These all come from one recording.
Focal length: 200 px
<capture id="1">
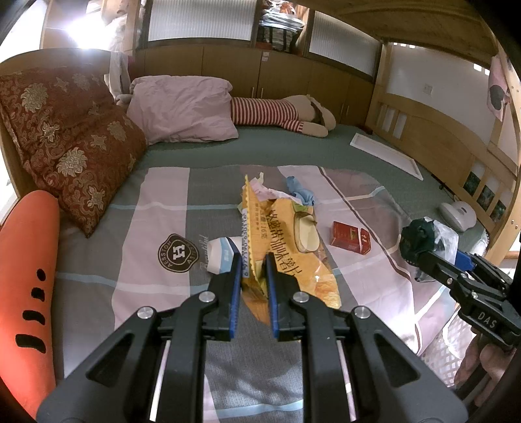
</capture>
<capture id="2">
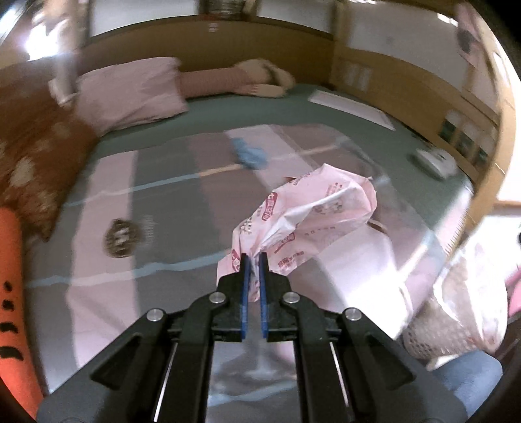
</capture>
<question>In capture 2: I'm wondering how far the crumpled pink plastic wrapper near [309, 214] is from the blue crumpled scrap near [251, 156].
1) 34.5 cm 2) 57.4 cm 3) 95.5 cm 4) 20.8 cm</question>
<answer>1</answer>
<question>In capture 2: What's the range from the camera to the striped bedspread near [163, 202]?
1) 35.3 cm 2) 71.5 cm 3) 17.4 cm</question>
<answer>1</answer>
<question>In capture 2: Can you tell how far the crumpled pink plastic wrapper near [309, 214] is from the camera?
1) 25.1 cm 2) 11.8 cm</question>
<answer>2</answer>
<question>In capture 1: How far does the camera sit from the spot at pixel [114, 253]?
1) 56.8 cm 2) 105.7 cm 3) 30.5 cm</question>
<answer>3</answer>
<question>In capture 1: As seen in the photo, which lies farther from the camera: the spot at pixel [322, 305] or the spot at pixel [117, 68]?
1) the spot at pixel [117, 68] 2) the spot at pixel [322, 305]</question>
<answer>1</answer>
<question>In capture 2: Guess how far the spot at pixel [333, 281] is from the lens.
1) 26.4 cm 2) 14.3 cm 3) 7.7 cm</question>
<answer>1</answer>
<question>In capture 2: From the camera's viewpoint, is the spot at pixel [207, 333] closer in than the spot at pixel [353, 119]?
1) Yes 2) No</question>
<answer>1</answer>
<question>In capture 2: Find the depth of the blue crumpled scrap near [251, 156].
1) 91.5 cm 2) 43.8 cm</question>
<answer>2</answer>
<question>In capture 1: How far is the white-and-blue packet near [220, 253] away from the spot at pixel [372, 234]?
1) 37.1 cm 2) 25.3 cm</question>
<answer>1</answer>
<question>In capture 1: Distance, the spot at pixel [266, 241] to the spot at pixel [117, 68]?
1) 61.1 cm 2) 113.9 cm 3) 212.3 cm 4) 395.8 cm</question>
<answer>2</answer>
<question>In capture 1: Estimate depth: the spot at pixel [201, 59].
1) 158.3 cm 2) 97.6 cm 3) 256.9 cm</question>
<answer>2</answer>
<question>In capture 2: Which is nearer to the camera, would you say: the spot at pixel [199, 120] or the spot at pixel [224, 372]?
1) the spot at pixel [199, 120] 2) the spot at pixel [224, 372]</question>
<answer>2</answer>
